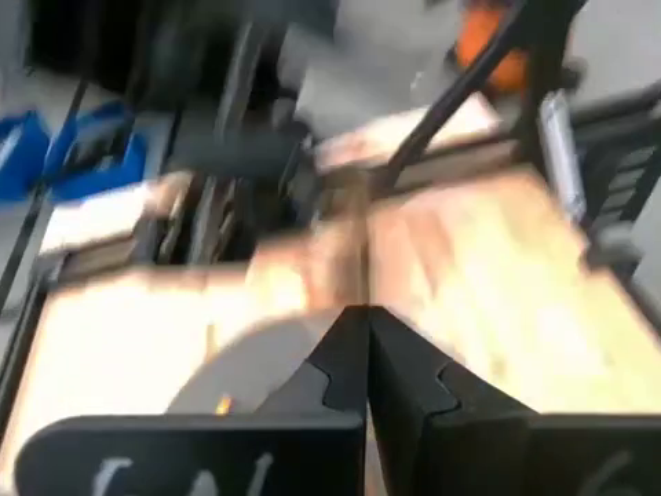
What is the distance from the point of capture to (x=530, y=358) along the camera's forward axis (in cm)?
45.6

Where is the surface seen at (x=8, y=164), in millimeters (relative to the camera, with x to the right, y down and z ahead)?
(-1633, -423, 2227)

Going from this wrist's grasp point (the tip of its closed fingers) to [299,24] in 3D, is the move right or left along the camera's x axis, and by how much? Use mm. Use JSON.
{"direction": "left", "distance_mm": 21}

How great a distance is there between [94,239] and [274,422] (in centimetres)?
73.9

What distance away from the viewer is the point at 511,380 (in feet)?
1.463

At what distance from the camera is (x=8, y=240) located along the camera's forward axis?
2.149 m

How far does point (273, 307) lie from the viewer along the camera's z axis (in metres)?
0.557

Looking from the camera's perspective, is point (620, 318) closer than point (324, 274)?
Yes

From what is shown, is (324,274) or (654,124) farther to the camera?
(654,124)

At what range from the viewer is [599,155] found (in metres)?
0.620

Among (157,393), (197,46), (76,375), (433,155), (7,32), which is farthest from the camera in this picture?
(433,155)

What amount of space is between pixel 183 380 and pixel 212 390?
0.140 ft

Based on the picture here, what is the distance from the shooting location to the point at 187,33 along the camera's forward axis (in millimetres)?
169

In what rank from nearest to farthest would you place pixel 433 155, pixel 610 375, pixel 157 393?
1. pixel 610 375
2. pixel 157 393
3. pixel 433 155

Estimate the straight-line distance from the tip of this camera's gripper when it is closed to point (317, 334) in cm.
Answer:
41.7

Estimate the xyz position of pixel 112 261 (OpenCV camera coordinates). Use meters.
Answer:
(-0.319, 0.019, 0.645)

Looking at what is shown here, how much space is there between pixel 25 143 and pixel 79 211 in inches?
80.23

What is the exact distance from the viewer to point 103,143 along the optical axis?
7.327 ft

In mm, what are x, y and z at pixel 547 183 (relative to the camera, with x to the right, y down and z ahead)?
(293, -87, 605)

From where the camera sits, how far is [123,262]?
2.104 feet

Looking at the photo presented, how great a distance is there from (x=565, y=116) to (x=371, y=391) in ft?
1.890

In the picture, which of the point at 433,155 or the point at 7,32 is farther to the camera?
the point at 433,155

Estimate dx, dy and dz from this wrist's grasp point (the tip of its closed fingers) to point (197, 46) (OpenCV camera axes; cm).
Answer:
(-6.1, -9.8, 6.3)

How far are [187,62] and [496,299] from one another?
1.422ft

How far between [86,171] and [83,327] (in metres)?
1.815

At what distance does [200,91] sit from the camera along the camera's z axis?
0.182 metres

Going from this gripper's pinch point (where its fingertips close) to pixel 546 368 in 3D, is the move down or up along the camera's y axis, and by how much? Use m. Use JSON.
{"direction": "down", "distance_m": 0.101}
